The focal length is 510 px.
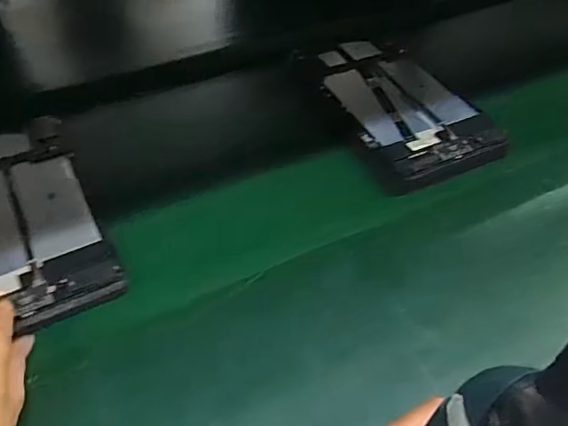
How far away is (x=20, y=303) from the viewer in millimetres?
397

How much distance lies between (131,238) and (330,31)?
1.463 ft

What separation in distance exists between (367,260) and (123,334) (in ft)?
0.70

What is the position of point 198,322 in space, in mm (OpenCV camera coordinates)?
(-67, 86, 403)

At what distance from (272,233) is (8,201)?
245 millimetres

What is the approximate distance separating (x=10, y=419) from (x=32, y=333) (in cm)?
8.1

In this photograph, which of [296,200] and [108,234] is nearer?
[108,234]

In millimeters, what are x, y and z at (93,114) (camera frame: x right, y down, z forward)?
(-236, -122, 638)

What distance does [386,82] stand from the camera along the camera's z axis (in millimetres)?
592

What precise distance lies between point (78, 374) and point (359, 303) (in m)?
0.23

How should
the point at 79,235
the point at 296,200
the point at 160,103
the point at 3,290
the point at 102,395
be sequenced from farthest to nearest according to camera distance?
the point at 160,103 → the point at 296,200 → the point at 79,235 → the point at 3,290 → the point at 102,395

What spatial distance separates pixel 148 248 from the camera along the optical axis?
0.44 m

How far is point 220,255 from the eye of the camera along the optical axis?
438mm

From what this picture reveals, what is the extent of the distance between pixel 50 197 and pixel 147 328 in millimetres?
172

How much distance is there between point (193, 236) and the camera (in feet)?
1.47

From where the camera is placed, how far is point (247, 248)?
1.464 ft

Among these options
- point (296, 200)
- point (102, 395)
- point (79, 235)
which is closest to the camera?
point (102, 395)

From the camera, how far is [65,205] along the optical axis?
47.4cm

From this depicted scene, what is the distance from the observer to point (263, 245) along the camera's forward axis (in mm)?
451

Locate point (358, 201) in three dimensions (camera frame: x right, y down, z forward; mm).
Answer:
(71, -11, 491)

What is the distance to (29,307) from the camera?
1.301 ft

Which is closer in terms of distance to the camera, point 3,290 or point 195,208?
point 3,290

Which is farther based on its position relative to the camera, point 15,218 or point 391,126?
point 391,126
